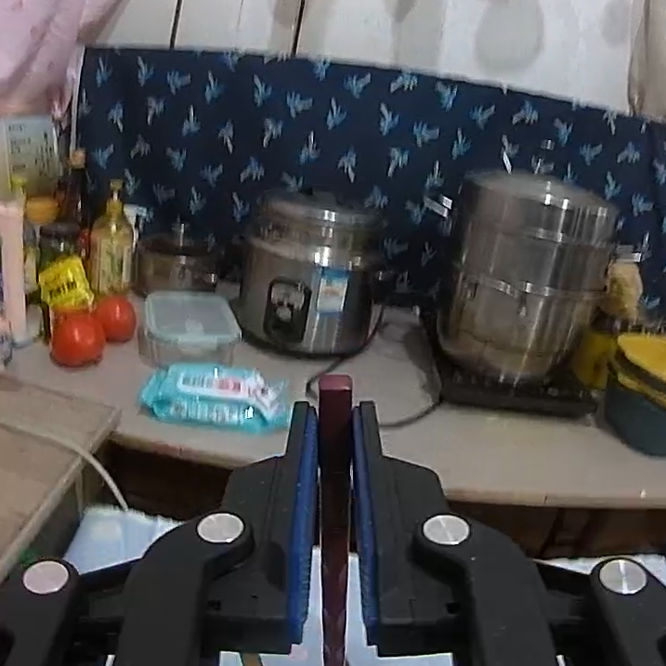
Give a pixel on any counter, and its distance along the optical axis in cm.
column 517, row 455, 76.4cm

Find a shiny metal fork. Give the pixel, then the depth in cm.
Not found.

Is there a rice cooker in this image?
Yes.

